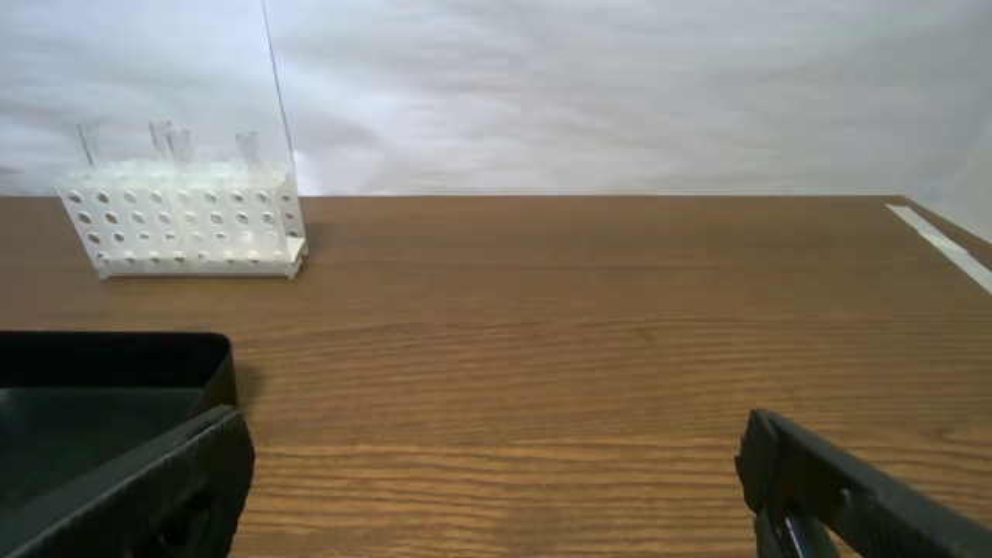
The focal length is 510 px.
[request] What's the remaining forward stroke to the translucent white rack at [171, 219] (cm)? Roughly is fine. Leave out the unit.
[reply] 30
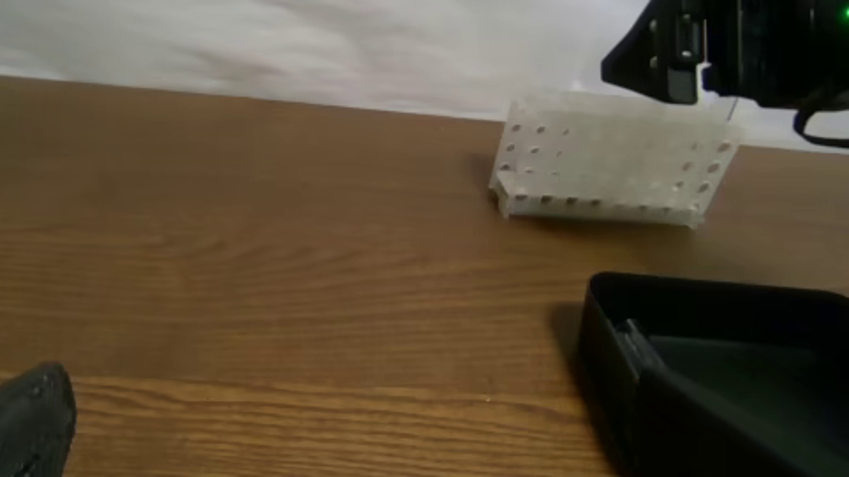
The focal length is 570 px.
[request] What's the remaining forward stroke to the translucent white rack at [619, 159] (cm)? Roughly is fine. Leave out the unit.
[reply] 35
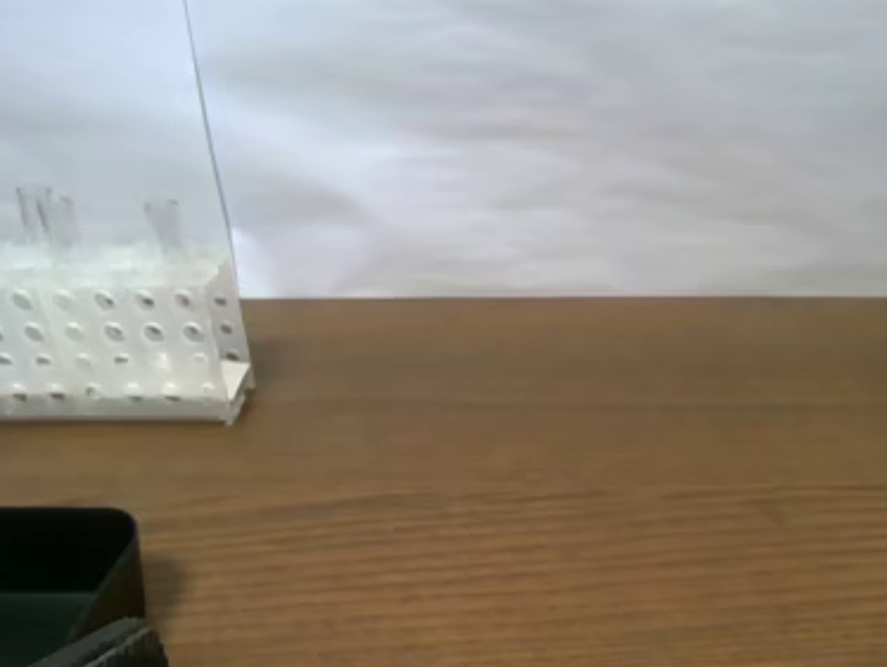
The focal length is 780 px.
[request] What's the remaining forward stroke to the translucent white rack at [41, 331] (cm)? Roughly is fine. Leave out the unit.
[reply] 30
